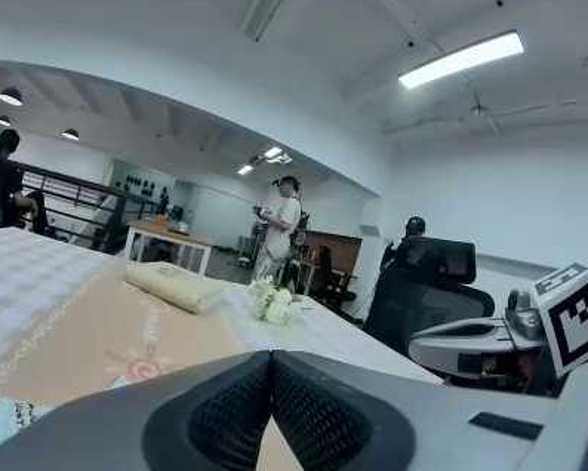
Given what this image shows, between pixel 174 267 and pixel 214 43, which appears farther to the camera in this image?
pixel 214 43

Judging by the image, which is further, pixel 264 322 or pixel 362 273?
pixel 362 273

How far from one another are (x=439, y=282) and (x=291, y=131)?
9.053ft

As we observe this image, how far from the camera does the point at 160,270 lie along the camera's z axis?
1.716 ft

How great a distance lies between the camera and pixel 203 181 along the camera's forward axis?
500.1cm

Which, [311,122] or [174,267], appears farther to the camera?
[311,122]

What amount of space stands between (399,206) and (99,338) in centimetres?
407.2

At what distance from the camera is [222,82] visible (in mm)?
2470

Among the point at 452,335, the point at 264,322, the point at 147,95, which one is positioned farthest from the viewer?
the point at 147,95

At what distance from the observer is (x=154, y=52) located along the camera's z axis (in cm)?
199.3

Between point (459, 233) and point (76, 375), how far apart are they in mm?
3648

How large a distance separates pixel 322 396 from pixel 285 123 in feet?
10.820

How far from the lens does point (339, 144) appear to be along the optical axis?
341.0cm

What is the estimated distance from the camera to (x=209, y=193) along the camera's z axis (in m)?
5.102

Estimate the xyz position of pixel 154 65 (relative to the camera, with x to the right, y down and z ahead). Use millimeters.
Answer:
(-1610, -2091, 2032)

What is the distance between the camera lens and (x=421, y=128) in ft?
10.953

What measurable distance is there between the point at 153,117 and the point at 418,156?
18.187 feet

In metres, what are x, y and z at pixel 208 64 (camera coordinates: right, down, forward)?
(-1.031, -2.205, 2.338)

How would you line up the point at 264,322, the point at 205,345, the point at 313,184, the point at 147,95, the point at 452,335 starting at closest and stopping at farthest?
the point at 452,335, the point at 205,345, the point at 264,322, the point at 147,95, the point at 313,184

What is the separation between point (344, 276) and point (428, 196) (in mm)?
1915

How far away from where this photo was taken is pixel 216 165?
511.3 centimetres

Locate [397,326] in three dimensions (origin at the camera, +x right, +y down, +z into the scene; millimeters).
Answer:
(480, 409, 944)

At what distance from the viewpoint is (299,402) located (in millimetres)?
78
